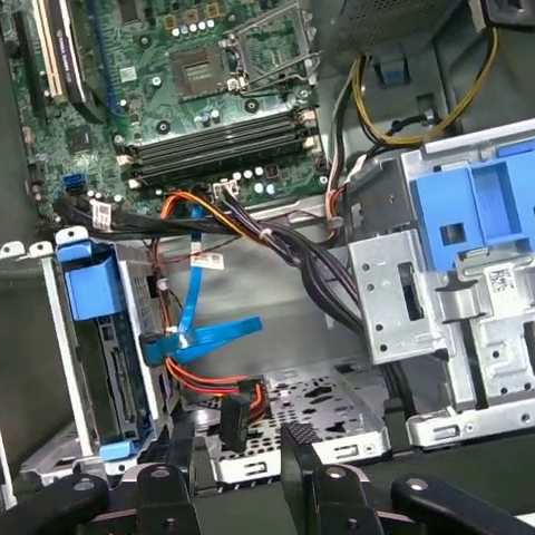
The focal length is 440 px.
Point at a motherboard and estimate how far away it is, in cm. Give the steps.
Position in the image: (148, 99)
Opposite edges: (18, 109), (315, 96)
Apparent size = sqrt((315 - 18)^2 + (109 - 96)^2) = 297 px
Real size ≈ 25.3 cm
Depth = focal length * real size / apparent size = 440 * 25.3 / 297 = 37.5 cm
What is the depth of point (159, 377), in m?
0.28
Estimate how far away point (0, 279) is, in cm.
30.2
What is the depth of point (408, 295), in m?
0.21
